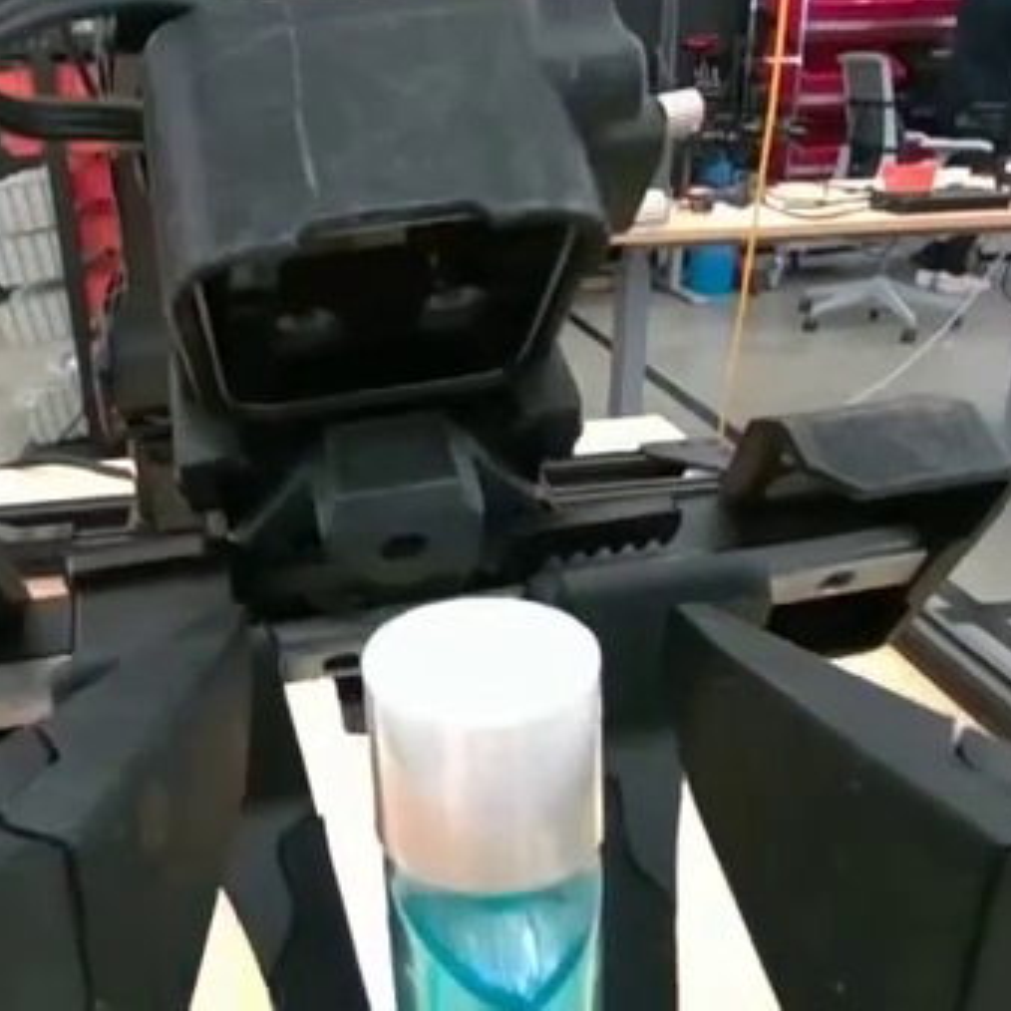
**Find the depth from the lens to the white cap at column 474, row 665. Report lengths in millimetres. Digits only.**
91

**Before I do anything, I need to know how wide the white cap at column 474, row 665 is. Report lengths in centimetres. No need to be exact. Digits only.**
2

